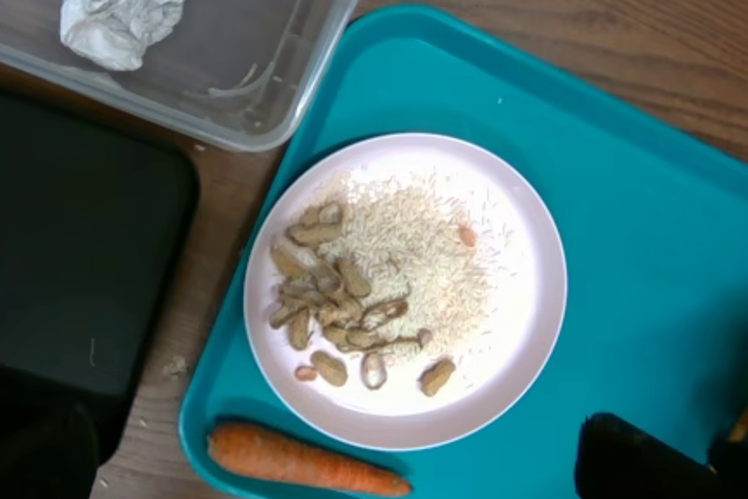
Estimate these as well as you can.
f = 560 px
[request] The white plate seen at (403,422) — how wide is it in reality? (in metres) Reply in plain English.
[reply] The white plate seen at (403,422) has a width of 0.187 m.
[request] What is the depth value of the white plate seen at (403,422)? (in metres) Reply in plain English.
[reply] The estimated depth of the white plate seen at (403,422) from the camera is 0.343 m.
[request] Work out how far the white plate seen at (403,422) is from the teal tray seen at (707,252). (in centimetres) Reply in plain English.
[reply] A string stretched from the white plate seen at (403,422) to the teal tray seen at (707,252) would measure 22.2 cm.
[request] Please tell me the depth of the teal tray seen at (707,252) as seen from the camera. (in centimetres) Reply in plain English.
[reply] In this image, the depth of the teal tray seen at (707,252) is roughly 35.6 cm.
